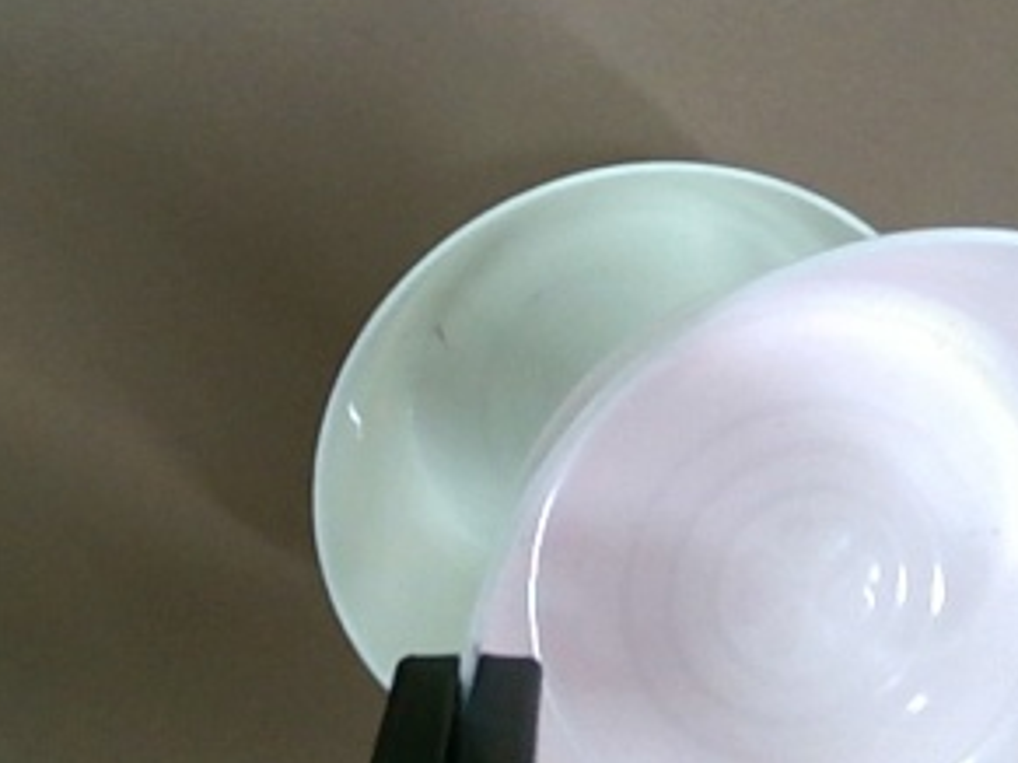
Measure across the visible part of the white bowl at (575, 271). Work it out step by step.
True span ~ 11.4 cm
Edges: (323, 572), (722, 170)
Span in pixels = sqrt((722 - 323)**2 + (572 - 170)**2) = 566 px
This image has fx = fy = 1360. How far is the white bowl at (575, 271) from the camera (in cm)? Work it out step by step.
Depth = focal length * true span / span in pixels = 1360 * 11.4 / 566 = 27.4 cm
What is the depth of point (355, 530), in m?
0.273
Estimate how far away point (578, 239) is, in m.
0.267
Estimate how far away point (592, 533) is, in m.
0.193
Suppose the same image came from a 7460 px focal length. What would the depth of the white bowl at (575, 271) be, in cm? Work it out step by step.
Depth = focal length * true span / span in pixels = 7460 * 11.4 / 566 = 150.3 cm
